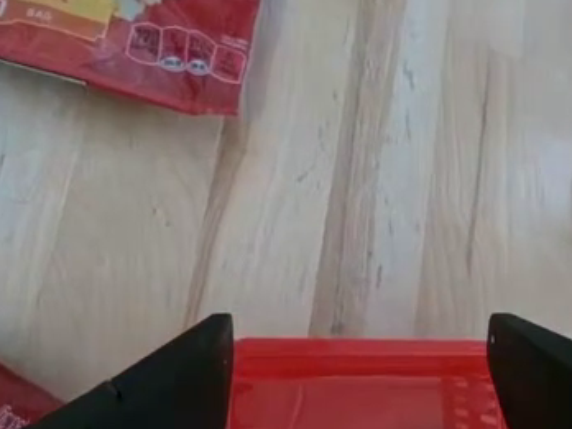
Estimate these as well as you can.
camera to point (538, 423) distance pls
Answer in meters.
0.084
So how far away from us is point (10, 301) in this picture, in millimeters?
168
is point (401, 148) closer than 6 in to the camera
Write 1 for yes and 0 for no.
0
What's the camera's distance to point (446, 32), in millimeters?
254
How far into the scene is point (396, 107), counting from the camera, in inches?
9.3
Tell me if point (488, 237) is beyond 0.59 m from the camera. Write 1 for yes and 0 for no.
0
